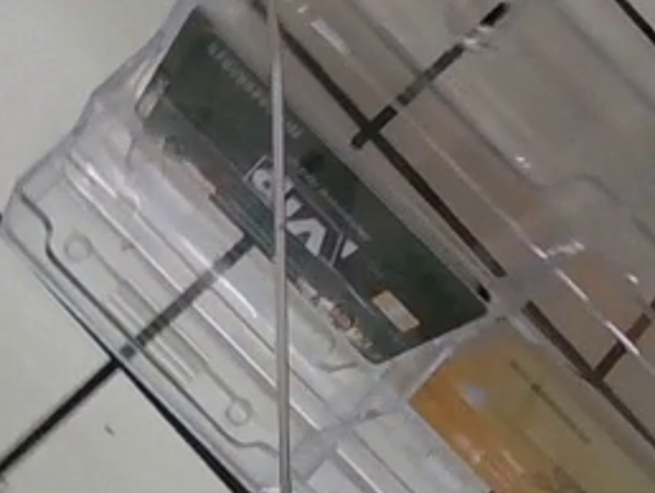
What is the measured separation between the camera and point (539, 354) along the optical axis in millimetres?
214

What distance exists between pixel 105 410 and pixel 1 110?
0.279ft

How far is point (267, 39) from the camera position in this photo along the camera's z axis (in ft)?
0.681

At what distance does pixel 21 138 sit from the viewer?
10.47 inches

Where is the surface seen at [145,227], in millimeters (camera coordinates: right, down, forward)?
(-49, -5, 270)

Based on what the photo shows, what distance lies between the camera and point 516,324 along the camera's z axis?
0.214 metres

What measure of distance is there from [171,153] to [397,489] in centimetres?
11.0

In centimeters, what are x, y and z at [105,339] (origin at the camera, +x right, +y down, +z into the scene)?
(-5.9, 2.4, 26.3)

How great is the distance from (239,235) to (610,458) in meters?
0.112

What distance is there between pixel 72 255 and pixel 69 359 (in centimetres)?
2.7

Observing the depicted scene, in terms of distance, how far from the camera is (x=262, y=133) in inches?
8.57

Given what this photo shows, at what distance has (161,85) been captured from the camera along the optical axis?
0.231 metres

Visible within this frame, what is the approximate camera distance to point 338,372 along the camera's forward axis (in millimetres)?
268

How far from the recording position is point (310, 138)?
0.209 meters

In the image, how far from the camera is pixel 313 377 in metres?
0.273

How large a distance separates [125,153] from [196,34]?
2.81 inches

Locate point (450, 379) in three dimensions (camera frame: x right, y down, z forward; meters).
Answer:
(0.028, 0.031, 0.237)
